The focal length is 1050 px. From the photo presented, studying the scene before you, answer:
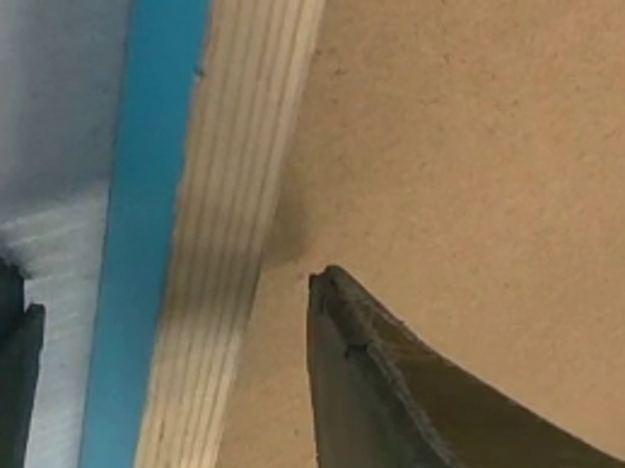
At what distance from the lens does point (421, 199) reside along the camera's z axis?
0.557ft

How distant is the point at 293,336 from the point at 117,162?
51 millimetres

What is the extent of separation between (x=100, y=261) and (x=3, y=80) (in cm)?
3.8

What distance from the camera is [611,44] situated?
0.167 m

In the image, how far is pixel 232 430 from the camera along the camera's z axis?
0.620 ft

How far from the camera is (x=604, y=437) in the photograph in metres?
0.257

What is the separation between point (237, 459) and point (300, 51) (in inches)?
3.56

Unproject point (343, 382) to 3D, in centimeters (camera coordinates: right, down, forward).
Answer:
(0.3, 1.5, 11.2)

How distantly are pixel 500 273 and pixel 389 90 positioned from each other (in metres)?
0.055

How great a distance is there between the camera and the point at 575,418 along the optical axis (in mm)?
245

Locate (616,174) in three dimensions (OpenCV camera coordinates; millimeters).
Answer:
(53, -11, 190)

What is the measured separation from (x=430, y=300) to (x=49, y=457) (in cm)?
7.3

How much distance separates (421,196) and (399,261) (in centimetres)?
1.4

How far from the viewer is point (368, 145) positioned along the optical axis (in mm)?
157

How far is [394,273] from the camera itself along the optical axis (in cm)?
17.9

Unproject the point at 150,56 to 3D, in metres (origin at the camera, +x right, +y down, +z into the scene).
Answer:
(-0.021, -0.023, 0.130)

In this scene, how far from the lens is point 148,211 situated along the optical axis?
0.142 metres

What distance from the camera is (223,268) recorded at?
15.0 centimetres
